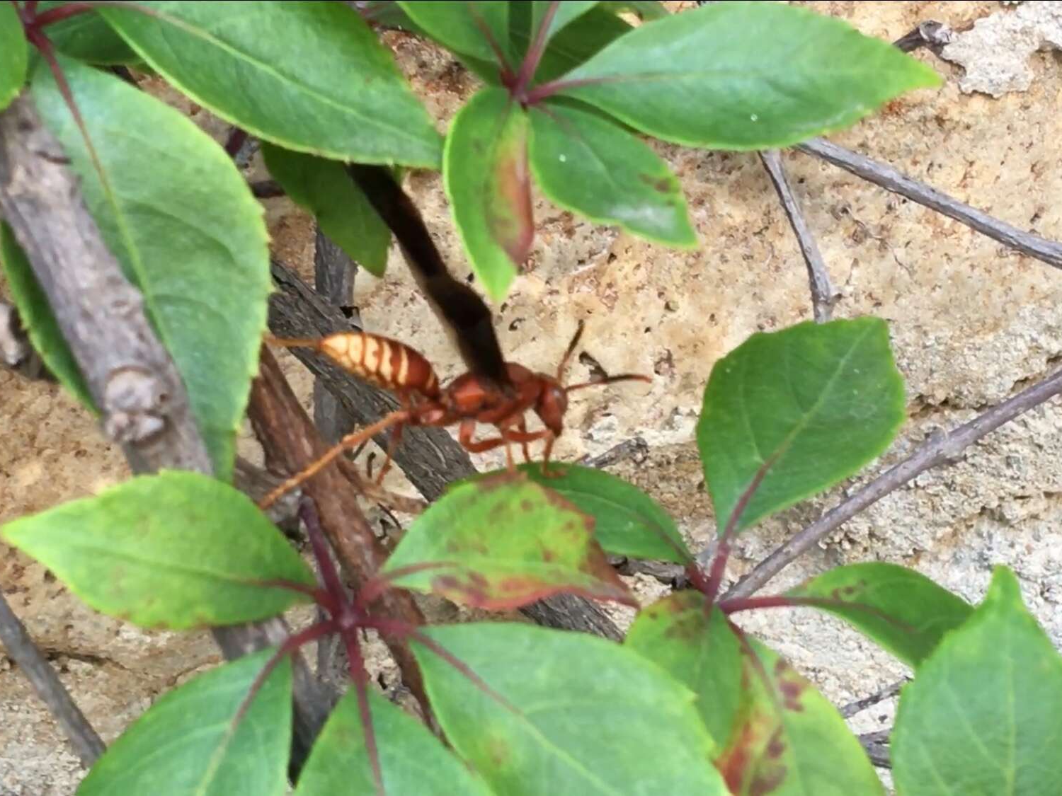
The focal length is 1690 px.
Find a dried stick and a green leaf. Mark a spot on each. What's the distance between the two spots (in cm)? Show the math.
Dried stick: pixel (110, 335), depth ≈ 10.1 cm
Green leaf: pixel (172, 235), depth ≈ 10.4 cm
Offset in the image plane ≈ 0.7 cm
Depth offset = 10.4 - 10.1 = 0.3 cm
Straight-line distance = sqrt(offset in the image plane^2 + depth offset^2) = sqrt(0.7^2 + 0.3^2) = 0.8 cm
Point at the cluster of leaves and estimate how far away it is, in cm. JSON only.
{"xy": [590, 684], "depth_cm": 10.9}
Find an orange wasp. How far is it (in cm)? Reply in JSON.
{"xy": [415, 373], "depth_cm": 12.1}
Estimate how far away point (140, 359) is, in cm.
10.2
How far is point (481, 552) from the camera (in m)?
0.110
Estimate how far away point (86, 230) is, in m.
0.102
